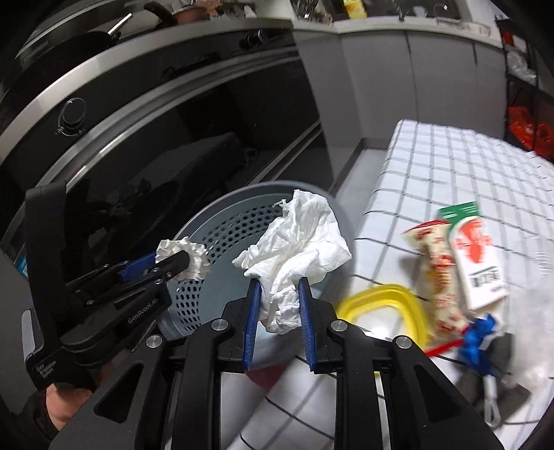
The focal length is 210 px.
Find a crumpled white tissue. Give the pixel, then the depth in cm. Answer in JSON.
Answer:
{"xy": [298, 239], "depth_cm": 14.4}

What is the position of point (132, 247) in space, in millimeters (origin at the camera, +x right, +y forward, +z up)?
(-256, 311, -20)

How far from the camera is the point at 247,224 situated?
377mm

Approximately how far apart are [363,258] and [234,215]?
0.757ft

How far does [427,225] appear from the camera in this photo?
14.6 centimetres

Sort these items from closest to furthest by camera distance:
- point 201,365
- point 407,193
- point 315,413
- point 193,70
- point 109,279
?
point 201,365 < point 315,413 < point 109,279 < point 407,193 < point 193,70

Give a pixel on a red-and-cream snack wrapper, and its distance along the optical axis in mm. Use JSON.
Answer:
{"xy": [436, 273], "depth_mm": 122}

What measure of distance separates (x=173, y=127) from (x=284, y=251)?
1.082ft

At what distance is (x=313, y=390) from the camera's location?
0.451ft

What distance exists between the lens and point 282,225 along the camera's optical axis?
0.143 metres

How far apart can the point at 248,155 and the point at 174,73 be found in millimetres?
259

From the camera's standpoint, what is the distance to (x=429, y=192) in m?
0.235

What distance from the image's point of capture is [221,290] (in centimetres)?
37.5

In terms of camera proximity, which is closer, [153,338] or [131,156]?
[153,338]

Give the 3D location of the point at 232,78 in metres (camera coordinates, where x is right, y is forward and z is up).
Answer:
(-0.101, 0.370, 0.349)

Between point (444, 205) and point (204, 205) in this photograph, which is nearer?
point (444, 205)

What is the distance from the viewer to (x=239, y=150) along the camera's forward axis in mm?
450

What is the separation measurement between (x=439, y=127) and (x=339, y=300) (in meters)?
0.479

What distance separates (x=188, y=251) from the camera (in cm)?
17.8
